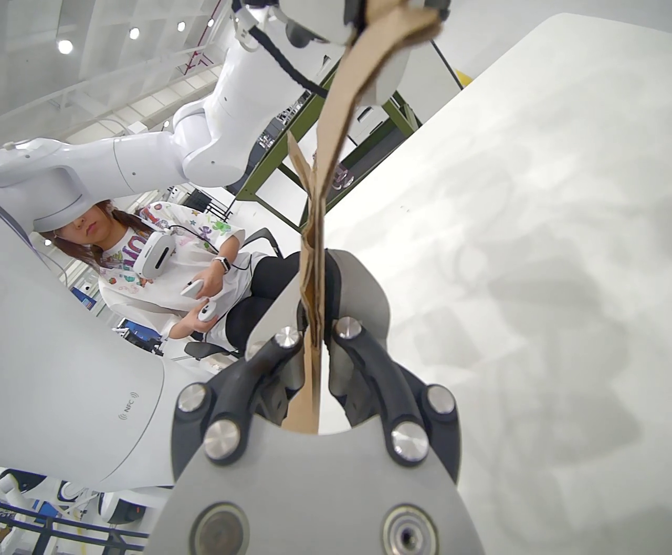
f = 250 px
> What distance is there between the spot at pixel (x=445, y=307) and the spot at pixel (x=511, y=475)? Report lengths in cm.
around 15.1 centimetres
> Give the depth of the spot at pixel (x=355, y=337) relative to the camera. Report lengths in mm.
around 84 millimetres
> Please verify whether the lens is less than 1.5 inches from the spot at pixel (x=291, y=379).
no
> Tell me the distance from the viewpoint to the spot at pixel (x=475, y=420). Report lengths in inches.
around 7.7 inches
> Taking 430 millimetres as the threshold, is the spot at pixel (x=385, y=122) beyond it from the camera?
yes
